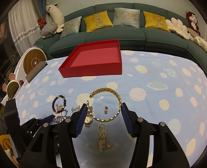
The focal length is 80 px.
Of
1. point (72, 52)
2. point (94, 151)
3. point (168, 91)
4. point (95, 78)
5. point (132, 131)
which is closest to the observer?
point (132, 131)

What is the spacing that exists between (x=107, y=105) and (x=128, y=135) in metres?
0.09

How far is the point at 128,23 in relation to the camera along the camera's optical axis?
87.5 cm

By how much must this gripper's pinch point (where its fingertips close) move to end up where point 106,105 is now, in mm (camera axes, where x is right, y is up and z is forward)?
(7, -19, 69)

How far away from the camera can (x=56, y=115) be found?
0.639 feet

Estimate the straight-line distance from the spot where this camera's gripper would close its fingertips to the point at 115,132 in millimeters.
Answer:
75

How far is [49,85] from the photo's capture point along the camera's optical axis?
0.30 metres

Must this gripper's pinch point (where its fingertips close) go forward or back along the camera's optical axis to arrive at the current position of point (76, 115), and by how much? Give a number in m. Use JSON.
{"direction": "back", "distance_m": 0.044}

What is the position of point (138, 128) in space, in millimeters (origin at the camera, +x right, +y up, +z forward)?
(34, -43, 63)

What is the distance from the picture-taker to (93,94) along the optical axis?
13.9 centimetres

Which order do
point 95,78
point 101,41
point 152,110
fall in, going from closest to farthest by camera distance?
point 152,110 < point 95,78 < point 101,41

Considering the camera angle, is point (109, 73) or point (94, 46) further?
point (94, 46)

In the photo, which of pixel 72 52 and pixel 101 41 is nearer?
pixel 72 52

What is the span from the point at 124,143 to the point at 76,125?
0.405ft

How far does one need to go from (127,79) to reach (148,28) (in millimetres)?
1046

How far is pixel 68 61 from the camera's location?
1.125 ft

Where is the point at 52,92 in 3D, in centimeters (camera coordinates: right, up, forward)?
(-20.1, -3.3, 26.6)

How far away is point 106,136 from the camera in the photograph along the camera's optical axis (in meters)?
0.15

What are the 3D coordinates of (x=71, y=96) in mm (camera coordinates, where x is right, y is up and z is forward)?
(-103, -42, 236)

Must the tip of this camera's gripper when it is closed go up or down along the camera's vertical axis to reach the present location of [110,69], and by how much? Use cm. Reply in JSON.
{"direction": "up", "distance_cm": 8.4}

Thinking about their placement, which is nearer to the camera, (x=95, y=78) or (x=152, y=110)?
(x=152, y=110)

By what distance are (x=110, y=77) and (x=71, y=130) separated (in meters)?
0.22

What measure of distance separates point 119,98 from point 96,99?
0.318ft

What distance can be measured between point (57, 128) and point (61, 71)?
263 mm

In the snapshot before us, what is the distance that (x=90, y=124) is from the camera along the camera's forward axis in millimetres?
169

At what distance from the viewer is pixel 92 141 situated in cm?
14.0

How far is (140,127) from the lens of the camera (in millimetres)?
62
